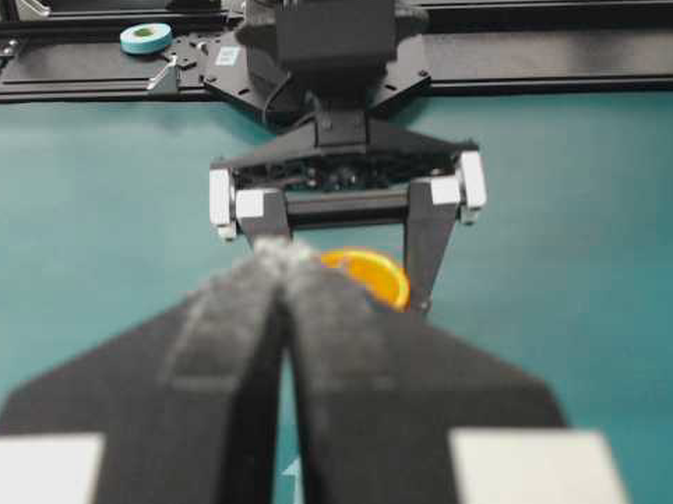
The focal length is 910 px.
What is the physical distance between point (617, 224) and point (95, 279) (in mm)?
284

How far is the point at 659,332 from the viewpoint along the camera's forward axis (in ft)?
1.434

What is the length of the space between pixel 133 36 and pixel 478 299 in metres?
0.339

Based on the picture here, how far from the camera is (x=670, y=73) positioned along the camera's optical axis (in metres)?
0.633

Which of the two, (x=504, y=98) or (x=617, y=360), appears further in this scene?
(x=504, y=98)

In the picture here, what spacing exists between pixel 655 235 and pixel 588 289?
65 millimetres

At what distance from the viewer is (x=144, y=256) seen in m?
0.483

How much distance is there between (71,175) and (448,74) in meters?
0.266

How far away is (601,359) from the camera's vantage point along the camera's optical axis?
1.386ft

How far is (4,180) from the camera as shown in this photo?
21.24 inches

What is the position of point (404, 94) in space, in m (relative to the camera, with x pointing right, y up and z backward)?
(0.043, 0.101, -0.584)

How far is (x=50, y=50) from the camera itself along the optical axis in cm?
65.8

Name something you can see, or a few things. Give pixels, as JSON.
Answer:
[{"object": "cup", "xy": [372, 272]}]

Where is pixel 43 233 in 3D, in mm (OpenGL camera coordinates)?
(-163, 10, -499)

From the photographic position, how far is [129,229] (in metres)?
0.502

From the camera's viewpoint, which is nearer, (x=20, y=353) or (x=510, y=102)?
(x=20, y=353)

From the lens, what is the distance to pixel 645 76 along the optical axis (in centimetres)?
62.6
